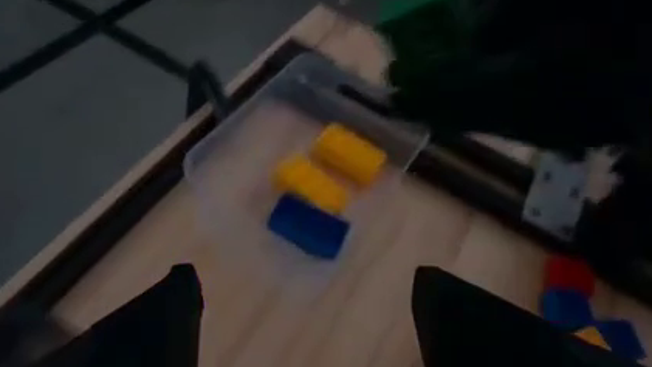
Sweeping your gaze down the frame from its upper edge, which would you notice first, the yellow brick at <343, 149> or the small red block at <569, 273>?
Answer: the yellow brick
If a conveyor moved the yellow brick at <343, 149> sideways until it reached the gripper, would it carry the yellow brick at <343, 149> right or left in the camera image?
Answer: left
To bring the yellow brick at <343, 149> toward the small red block at <569, 273>, should the gripper drag it leftward in the image?
Answer: no
To shove the small red block at <569, 273> toward the middle of the image, which side of it do you press on, right or left?
Answer: right
